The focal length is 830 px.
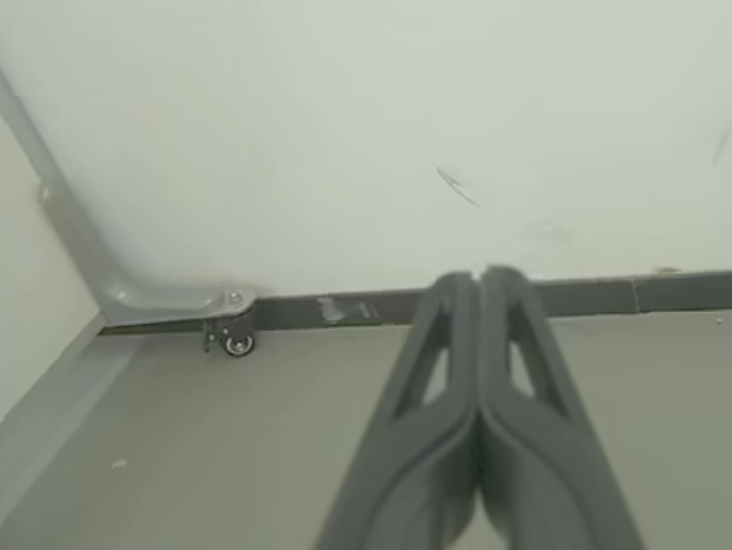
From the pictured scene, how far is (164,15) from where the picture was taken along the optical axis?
0.852 metres

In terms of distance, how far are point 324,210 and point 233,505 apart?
328 millimetres

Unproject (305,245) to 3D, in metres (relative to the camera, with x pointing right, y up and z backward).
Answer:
(-0.069, 0.034, -0.979)

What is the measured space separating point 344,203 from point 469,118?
187 mm

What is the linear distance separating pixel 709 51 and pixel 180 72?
1.734 feet

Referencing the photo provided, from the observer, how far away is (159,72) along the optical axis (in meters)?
0.896

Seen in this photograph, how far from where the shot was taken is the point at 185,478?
35.28 inches

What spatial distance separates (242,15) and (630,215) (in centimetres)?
43.0

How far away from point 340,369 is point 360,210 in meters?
0.184

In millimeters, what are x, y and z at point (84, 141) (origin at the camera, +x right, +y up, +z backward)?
(-326, 155, -991)

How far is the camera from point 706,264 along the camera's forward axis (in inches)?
31.98

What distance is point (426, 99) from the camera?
2.653 ft

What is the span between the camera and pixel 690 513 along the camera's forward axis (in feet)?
2.150

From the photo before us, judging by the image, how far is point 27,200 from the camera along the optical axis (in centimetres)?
99.7

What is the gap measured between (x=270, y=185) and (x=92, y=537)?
412 millimetres

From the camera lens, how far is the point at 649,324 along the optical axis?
0.847 m

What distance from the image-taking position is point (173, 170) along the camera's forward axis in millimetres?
975

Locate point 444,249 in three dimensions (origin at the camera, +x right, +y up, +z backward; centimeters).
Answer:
(8.7, 2.9, -91.2)
